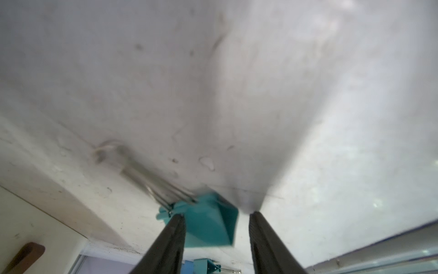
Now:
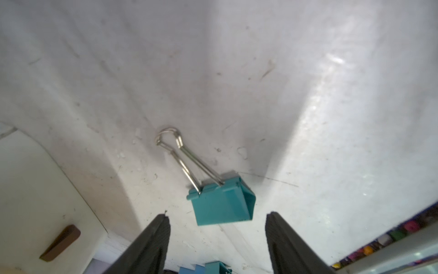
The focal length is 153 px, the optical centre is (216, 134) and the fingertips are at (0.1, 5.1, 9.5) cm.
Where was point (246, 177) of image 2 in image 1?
[221, 191]
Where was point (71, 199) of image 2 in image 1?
[24, 216]
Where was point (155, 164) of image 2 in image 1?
[102, 177]
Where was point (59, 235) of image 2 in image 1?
[17, 255]
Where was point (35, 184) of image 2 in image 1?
out of view
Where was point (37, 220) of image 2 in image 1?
out of view
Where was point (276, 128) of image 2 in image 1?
[248, 132]
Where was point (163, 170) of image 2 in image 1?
[115, 184]
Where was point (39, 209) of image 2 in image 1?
out of view
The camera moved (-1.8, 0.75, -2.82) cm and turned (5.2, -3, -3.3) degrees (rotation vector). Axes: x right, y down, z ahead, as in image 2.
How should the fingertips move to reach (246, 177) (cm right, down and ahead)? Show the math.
In image 1: (221, 191)
Lens distortion: small
Without the rotation = (221, 191) rotated by (-5.2, 3, 3.3) degrees = (226, 208)
Disparity in y = 208 - 177 = 31 px
Pixels from centre = 208 - 134 = 74 px
Depth = (focal length × move down - pixels from centre × move ahead) / disparity = (153 × 0.75 - 74 × (-2.82)) / 31 = (114.75 - (-208.68)) / 31 = 323.43 / 31 = 10.4 cm
Right of the camera ≈ 2.1 cm
Down from the camera ≈ 2.8 cm
Offset = (right, down, depth) - fingertips = (2.1, 2.8, 10.4) - (0.1, 5.1, 9.5) = (2.0, -2.3, 0.9) cm
If I closed now, would that point be between the fingertips? no
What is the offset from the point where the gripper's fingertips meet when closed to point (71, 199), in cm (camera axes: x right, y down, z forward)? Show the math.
In image 1: (24, 216)
Lens distortion: small
Without the rotation = (24, 216) rotated by (-5.2, 3, 3.3) degrees = (30, 218)
Disparity in x = 30 - 71 = -41 px
Pixels from centre = 30 - 216 = -186 px
Depth = (focal length × move right - pixels from centre × move ahead) / disparity = (153 × (-1.8) - (-186) × (-2.82)) / (-41) = (-275.4 - 524.52) / (-41) = -799.92 / (-41) = 19.5 cm
Right of the camera ≈ -18.4 cm
Down from the camera ≈ 7.8 cm
Offset = (right, down, depth) - fingertips = (-18.4, 7.8, 19.5) - (0.1, 5.1, 9.5) = (-18.5, 2.7, 10.0) cm
If I closed now, would that point be between the fingertips? no
